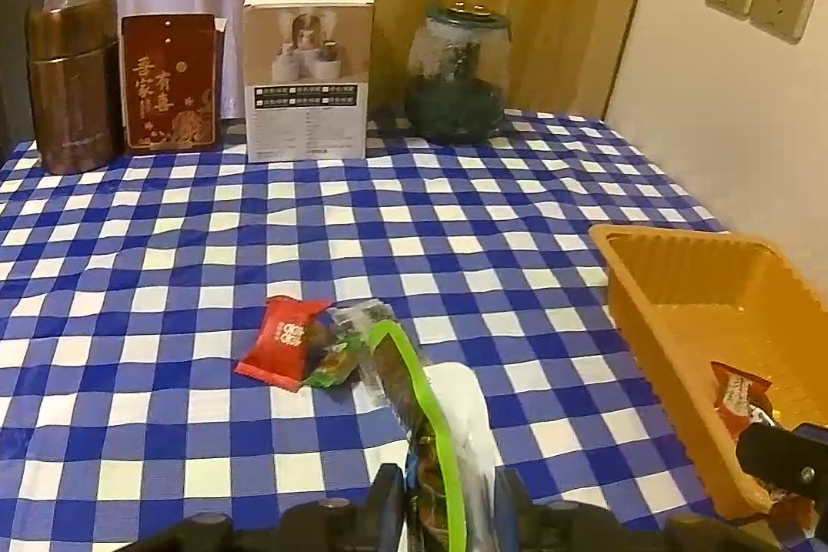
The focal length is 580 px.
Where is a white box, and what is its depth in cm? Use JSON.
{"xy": [306, 38], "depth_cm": 51.9}
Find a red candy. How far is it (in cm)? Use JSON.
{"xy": [276, 357], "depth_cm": 37.5}
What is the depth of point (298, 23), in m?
0.505
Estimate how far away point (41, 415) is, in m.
0.313
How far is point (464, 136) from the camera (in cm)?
68.1
